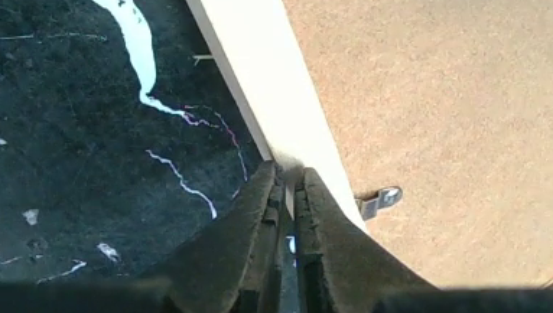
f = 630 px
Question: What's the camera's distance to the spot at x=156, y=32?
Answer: 5.3 inches

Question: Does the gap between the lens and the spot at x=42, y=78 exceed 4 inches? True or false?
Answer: true

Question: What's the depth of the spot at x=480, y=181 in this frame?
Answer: 7.9 inches

